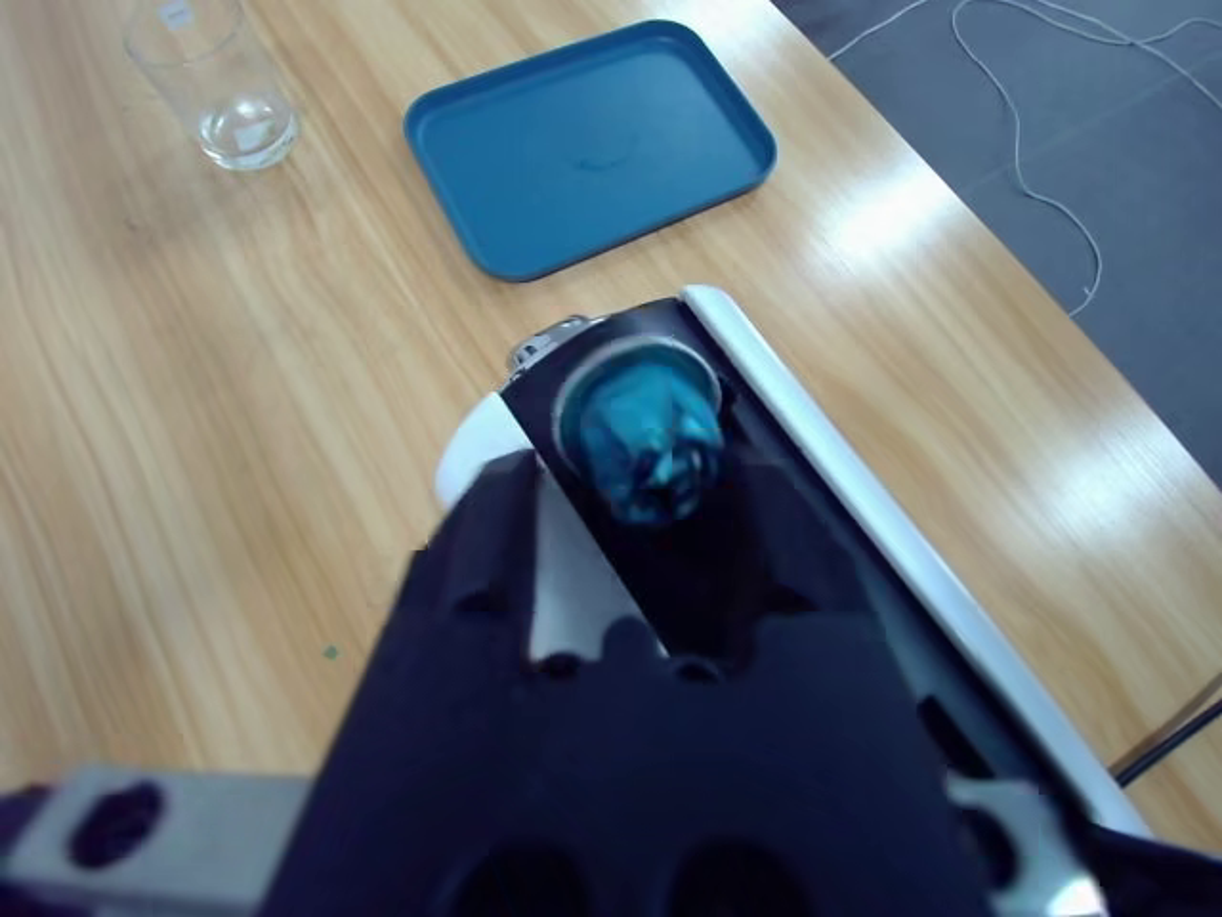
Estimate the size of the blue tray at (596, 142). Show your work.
Physical span: about 23.8 cm
Opposite edges: (441, 202), (733, 82)
Span in the image = sqrt((733 - 441)^2 + (202 - 82)^2) = 316 px
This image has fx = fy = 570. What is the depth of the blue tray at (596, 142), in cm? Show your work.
Distance = focal length * physical span / span in the image = 570 * 23.8 / 316 = 42.9 cm
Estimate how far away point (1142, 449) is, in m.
0.373
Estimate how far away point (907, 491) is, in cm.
35.4
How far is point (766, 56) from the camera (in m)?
0.450
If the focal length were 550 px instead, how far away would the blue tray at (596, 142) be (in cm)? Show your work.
Distance = focal length * physical span / span in the image = 550 * 23.8 / 316 = 41.4 cm
